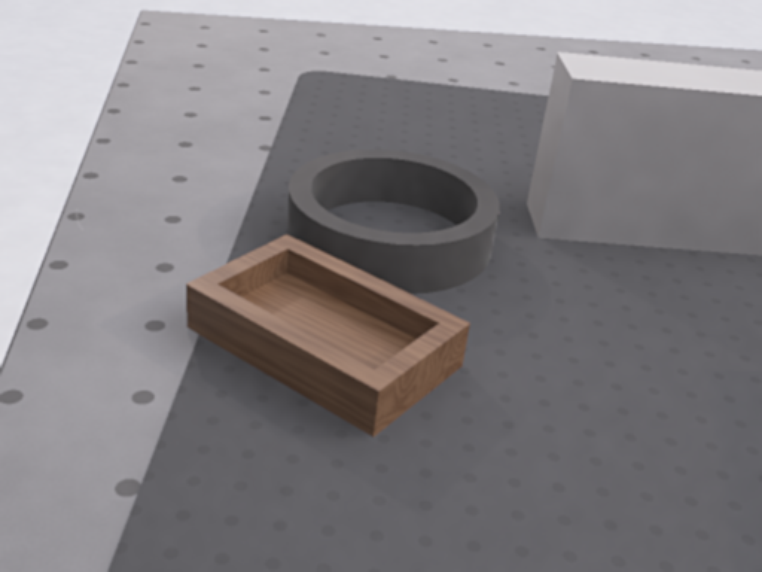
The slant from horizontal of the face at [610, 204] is 90°.
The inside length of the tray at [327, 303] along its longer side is 7.5 cm.
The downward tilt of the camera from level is 32°.
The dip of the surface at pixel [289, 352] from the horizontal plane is 89°.
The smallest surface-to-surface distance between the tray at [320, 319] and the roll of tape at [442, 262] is 1.2 cm.
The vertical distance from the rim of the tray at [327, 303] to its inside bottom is 1.2 cm.
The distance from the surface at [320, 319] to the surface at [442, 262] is 6.4 cm.
